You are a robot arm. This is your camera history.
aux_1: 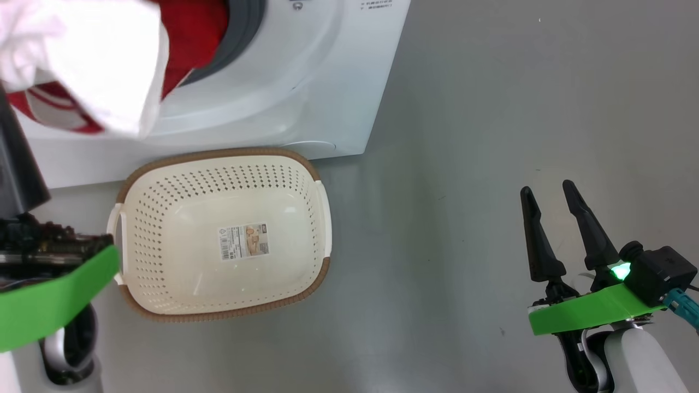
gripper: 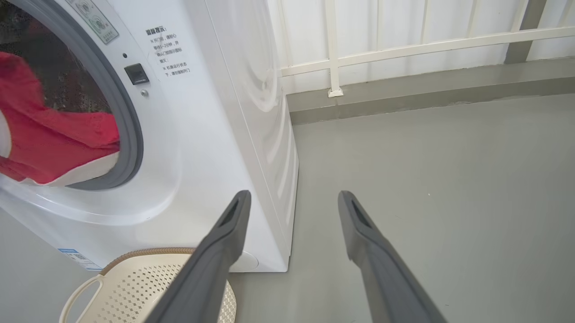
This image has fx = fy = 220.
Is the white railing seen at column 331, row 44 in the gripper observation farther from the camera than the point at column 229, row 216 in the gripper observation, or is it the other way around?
the white railing seen at column 331, row 44 in the gripper observation

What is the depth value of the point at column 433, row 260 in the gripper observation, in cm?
approximately 49 centimeters

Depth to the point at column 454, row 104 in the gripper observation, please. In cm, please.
approximately 98 centimeters

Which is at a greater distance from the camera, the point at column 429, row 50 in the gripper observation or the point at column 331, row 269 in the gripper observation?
the point at column 429, row 50 in the gripper observation

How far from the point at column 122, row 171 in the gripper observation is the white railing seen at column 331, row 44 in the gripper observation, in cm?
approximately 101 centimeters

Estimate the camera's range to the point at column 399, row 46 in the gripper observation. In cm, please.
approximately 102 centimeters

